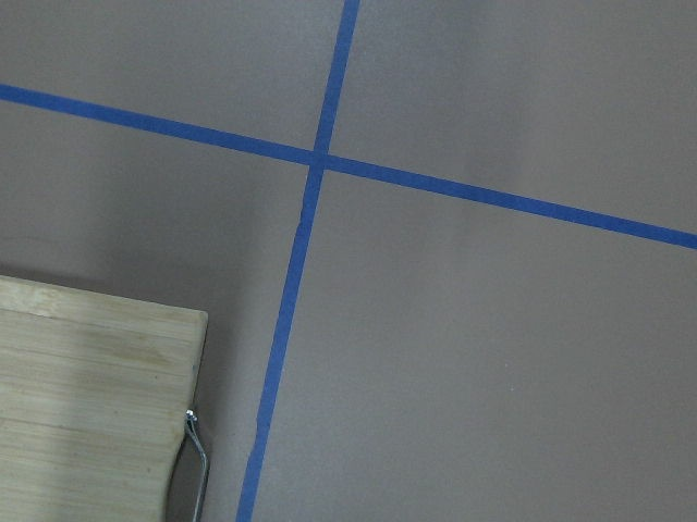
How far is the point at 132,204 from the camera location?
13.24 inches

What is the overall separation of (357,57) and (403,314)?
18.1 centimetres

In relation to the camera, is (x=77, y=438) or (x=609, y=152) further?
(x=609, y=152)

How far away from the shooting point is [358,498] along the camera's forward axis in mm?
348

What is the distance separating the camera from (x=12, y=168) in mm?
331

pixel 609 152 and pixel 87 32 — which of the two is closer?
pixel 87 32

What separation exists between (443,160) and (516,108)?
64mm

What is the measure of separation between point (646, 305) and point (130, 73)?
395 millimetres

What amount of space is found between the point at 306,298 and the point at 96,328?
0.440 feet

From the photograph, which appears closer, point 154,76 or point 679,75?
point 154,76

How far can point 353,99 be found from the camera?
0.347m

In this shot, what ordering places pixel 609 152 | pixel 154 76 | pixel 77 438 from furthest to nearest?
pixel 609 152 > pixel 154 76 > pixel 77 438

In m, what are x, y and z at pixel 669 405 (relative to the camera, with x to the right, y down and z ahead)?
(0.232, 0.106, 0.364)

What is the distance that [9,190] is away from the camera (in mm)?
331

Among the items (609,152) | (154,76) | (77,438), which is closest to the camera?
(77,438)

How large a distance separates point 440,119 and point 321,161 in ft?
0.290

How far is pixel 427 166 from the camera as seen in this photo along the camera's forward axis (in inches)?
13.82

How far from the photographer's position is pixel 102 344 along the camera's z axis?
31.8 centimetres

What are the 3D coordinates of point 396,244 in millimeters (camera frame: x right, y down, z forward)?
(33, -11, 350)

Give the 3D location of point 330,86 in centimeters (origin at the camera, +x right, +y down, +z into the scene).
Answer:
(-1.3, -11.9, 34.6)

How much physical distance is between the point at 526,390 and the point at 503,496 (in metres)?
0.076

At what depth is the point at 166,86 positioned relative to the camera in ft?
1.109

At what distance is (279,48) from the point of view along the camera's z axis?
0.343 m
